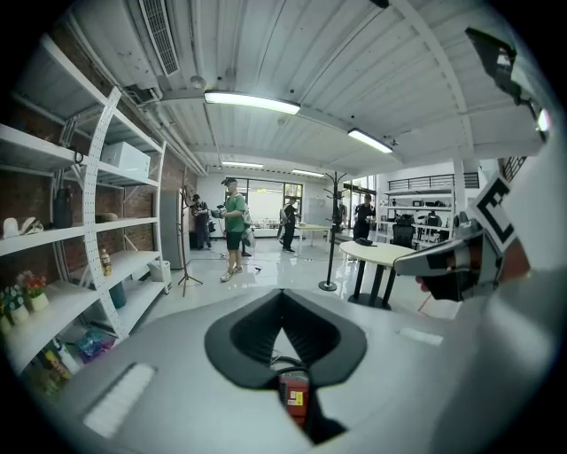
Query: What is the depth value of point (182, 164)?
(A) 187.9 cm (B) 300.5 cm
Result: B
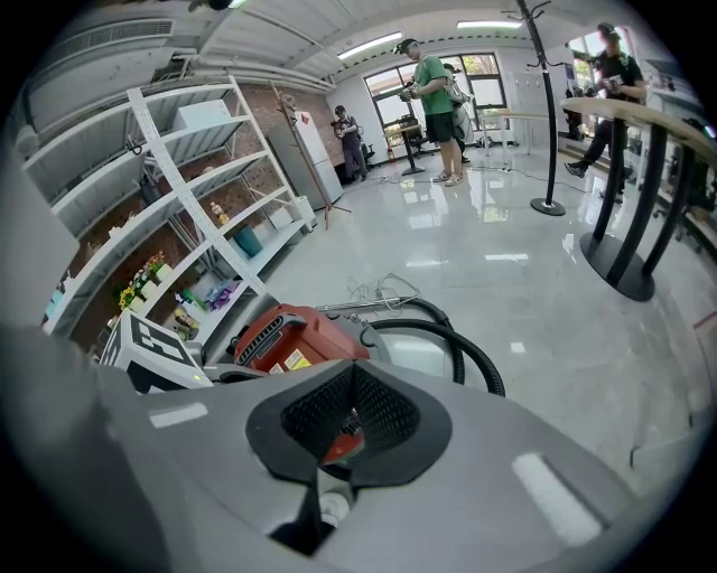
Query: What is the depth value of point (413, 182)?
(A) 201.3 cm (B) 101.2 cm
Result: A
